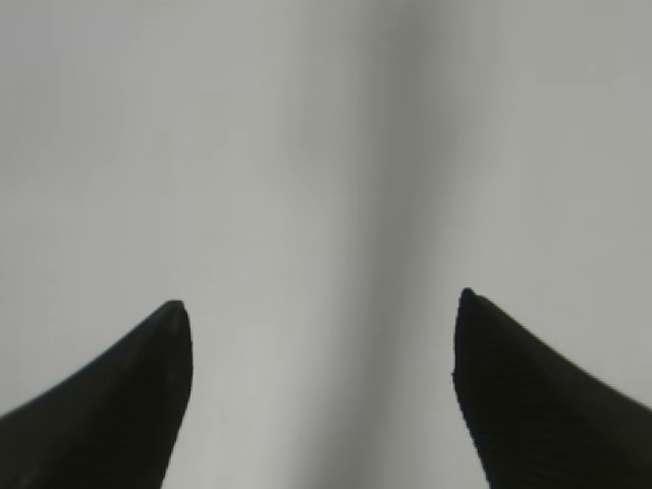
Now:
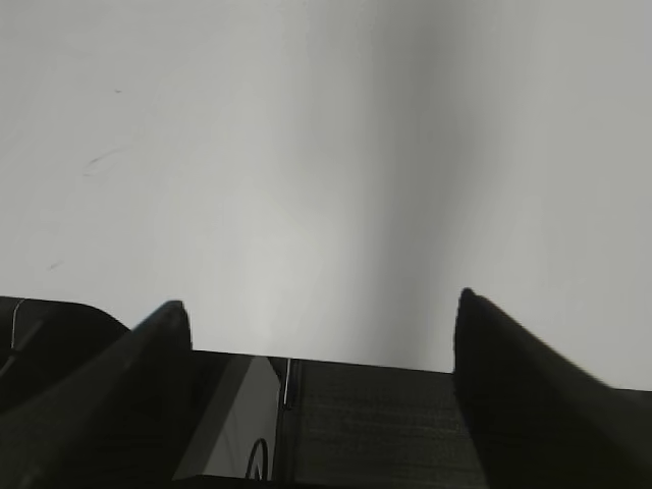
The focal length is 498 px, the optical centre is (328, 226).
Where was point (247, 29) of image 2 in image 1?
[195, 440]
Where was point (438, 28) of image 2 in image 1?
[370, 434]
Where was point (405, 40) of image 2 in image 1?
[341, 445]
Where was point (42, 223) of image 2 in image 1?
out of view
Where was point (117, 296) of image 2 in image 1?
out of view
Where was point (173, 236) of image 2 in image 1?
out of view
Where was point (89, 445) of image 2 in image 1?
on the gripper
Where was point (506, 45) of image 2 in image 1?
[433, 448]
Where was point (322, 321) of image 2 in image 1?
out of view
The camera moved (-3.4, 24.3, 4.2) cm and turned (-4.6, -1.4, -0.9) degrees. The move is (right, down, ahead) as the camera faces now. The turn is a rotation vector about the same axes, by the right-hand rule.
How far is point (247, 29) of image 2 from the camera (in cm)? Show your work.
In image 1: (195, 440)
Lens distortion: small
With the camera's turn undone = (195, 440) rotated by (4.6, 1.4, 0.9) degrees = (209, 391)
Disparity in y = 391 - 29 = 362 px
Pixels from centre = 391 - 226 = 165 px
Depth = (focal length * move down - pixels from centre * move ahead) / disparity = (498 * 24.3 - 165 * 4.2) / 362 = (12101.4 - 693) / 362 = 11408.4 / 362 = 31.5 cm
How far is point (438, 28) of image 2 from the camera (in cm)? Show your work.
In image 1: (370, 434)
Lens distortion: small
With the camera's turn undone = (370, 434) rotated by (4.6, 1.4, 0.9) degrees = (378, 390)
Disparity in y = 390 - 28 = 362 px
Pixels from centre = 390 - 226 = 164 px
Depth = (focal length * move down - pixels from centre * move ahead) / disparity = (498 * 24.3 - 164 * 4.2) / 362 = (12101.4 - 688.8) / 362 = 11412.6 / 362 = 31.5 cm
